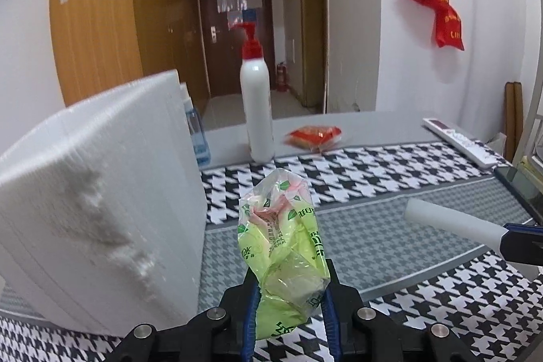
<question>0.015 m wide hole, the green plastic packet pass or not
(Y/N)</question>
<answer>N</answer>
